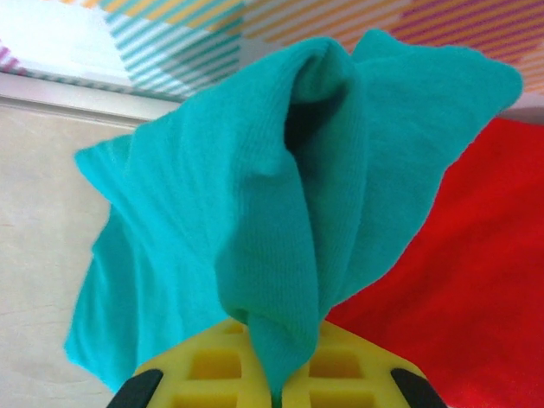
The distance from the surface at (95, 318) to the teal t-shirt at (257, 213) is 0.214 metres.
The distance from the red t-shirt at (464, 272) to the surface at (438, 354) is 0.057 metres.
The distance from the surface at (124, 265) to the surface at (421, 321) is 0.201 metres.
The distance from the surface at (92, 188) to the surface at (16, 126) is 0.077 metres.
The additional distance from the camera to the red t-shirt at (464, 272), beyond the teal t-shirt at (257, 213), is 0.170 metres.
